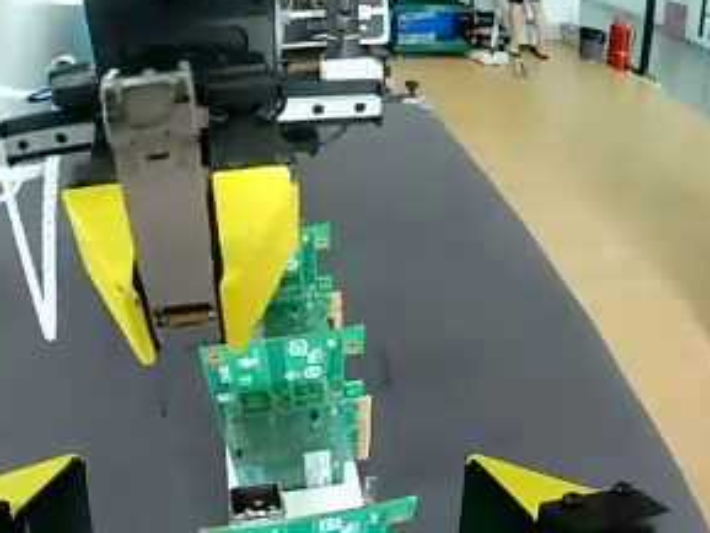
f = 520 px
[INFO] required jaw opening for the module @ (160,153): 1.4 centimeters
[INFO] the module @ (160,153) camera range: 8.0 centimeters
